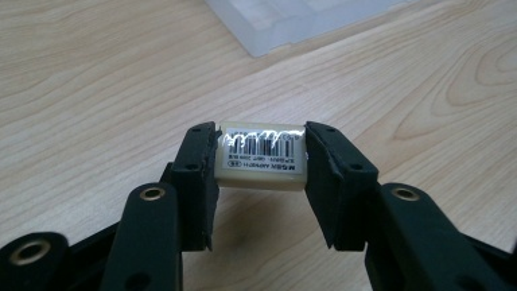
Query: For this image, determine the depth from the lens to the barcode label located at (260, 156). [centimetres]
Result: 8.8 centimetres
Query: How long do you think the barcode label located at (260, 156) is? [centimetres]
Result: 2.5 centimetres
